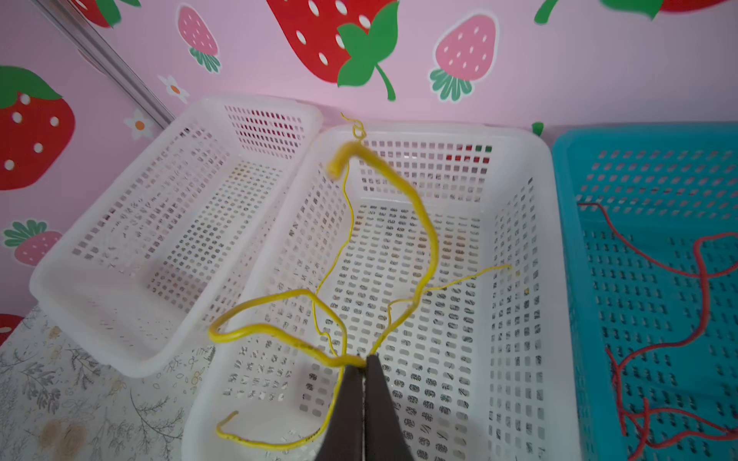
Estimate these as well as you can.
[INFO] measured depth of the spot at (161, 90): 54 centimetres.
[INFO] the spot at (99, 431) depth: 31 centimetres.
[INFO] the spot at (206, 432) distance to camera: 20 centimetres.
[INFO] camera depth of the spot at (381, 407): 7 centimetres.
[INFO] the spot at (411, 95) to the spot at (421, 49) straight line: 6 centimetres.
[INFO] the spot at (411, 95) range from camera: 36 centimetres.
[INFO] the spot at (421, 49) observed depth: 31 centimetres.
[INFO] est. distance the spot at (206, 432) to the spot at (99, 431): 25 centimetres.
